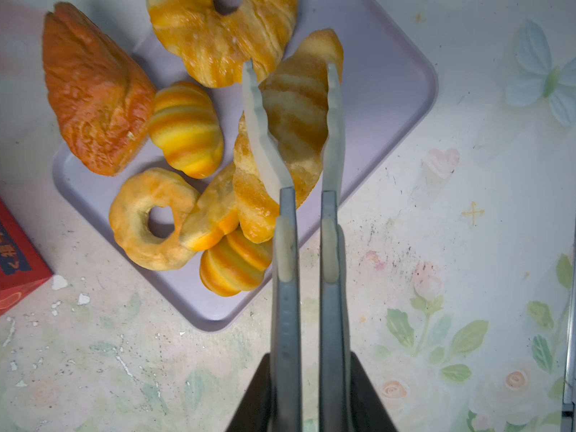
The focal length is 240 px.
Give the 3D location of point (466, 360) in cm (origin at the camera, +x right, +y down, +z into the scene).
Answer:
(22.0, 16.7, 27.8)

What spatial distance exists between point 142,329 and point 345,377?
33.3 cm

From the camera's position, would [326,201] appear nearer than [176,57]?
Yes

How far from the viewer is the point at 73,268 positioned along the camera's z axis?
1.050ft

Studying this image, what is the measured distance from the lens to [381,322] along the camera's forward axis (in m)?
0.285

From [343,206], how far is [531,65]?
0.821 ft

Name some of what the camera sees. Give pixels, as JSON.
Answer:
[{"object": "ridged roll", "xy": [299, 112]}]

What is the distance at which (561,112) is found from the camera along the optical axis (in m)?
0.253

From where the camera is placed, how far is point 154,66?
28.9 centimetres

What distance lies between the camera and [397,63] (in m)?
0.265

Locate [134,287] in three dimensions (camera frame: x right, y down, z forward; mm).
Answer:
(-188, 84, 314)

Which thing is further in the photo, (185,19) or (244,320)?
(244,320)

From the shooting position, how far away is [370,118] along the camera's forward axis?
0.890 ft

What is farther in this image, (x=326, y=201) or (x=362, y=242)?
(x=362, y=242)

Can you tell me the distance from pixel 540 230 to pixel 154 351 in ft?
1.604

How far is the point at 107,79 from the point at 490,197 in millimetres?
413

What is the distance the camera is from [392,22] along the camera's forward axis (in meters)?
0.259

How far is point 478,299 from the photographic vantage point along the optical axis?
0.893ft
